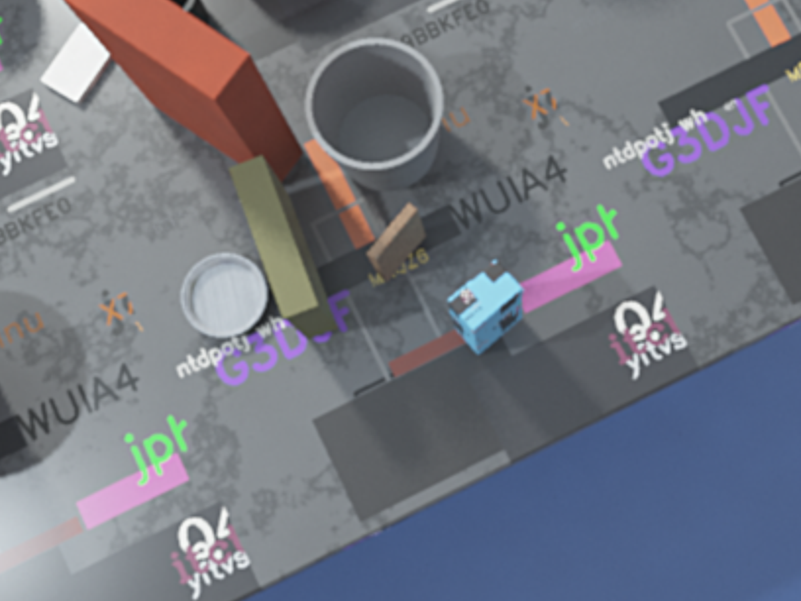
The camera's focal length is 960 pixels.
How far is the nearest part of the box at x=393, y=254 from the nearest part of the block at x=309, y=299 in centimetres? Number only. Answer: 3.7
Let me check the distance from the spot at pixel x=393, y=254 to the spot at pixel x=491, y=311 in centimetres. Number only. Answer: 9.0
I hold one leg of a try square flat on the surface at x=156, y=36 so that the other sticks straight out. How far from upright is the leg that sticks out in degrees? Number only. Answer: 0
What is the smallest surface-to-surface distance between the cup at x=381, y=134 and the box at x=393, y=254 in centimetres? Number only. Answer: 2.3
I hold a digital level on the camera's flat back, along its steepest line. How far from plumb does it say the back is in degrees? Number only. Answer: 75
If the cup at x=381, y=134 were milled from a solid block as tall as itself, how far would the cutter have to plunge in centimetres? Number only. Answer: 5.5
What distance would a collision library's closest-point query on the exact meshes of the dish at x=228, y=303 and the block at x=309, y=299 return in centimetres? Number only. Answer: 1.1
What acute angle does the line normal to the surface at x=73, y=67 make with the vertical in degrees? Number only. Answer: 0
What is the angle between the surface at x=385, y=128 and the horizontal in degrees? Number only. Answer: 0
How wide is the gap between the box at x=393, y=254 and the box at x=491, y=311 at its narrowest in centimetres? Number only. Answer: 5.4
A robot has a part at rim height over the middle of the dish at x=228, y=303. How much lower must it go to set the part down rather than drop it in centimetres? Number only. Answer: 0.7
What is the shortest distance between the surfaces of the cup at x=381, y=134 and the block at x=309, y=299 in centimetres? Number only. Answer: 3.2
